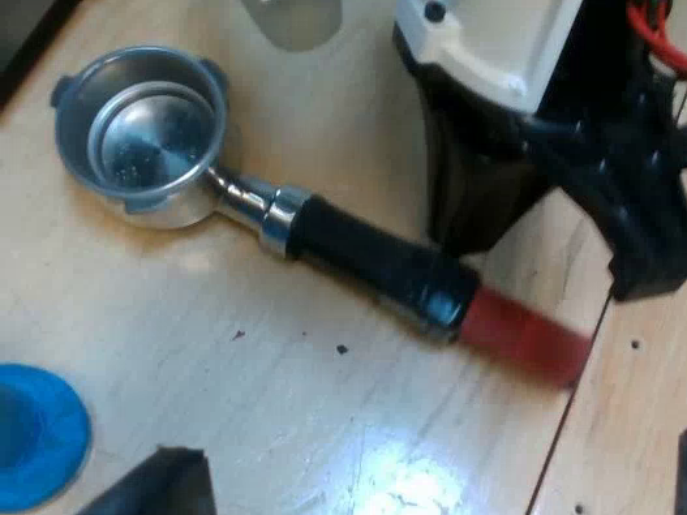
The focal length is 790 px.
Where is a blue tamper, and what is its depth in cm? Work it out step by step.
Pixel: (33, 437)
Endpoints: (45, 370), (45, 502)
Span in pixels = 502 - 370 = 132 px
Real span ≈ 4.4 cm
Distance from the camera = focal length * real span / span in pixels = 790 * 4.4 / 132 = 26.3 cm
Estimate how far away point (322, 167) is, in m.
0.32
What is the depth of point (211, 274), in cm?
30.3
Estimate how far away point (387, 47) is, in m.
0.35
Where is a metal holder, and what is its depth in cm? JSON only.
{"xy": [141, 133], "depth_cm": 29.8}
